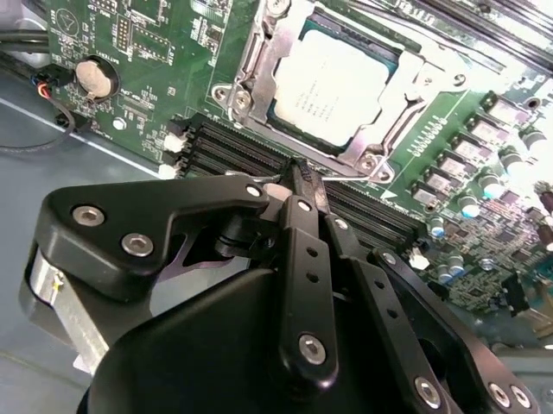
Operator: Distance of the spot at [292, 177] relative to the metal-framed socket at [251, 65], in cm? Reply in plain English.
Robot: The segment joining the metal-framed socket at [251, 65] and the spot at [292, 177] has a length of 5.5 centimeters.
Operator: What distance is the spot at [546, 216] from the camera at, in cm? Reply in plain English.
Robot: The camera's distance to the spot at [546, 216] comes out to 17.2 centimeters.
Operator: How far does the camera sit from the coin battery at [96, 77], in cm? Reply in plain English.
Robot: The estimated depth of the coin battery at [96, 77] from the camera is 18.0 centimeters.
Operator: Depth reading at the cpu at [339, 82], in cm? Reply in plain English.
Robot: Measured from the camera, the cpu at [339, 82] is 14.9 centimeters away.
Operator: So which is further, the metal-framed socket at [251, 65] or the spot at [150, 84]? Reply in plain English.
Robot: Between the metal-framed socket at [251, 65] and the spot at [150, 84], the object deeper in the scene is the spot at [150, 84].
